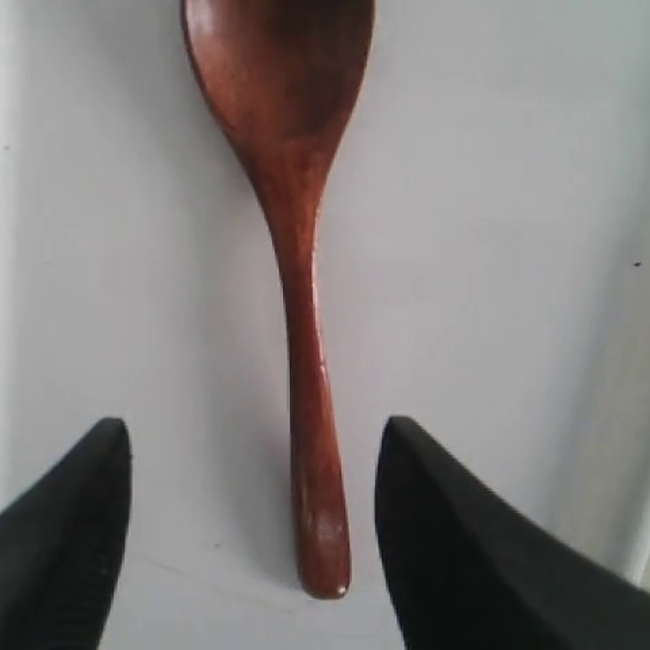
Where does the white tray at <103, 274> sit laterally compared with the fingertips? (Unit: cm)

left 3.9cm

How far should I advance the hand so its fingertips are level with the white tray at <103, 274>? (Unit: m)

0.061m

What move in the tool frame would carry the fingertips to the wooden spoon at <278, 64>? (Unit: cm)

right 0.5cm; up 6.8cm; forward 5.2cm

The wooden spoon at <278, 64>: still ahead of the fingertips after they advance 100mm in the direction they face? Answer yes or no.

no

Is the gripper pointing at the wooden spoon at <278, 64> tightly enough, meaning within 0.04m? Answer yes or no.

no

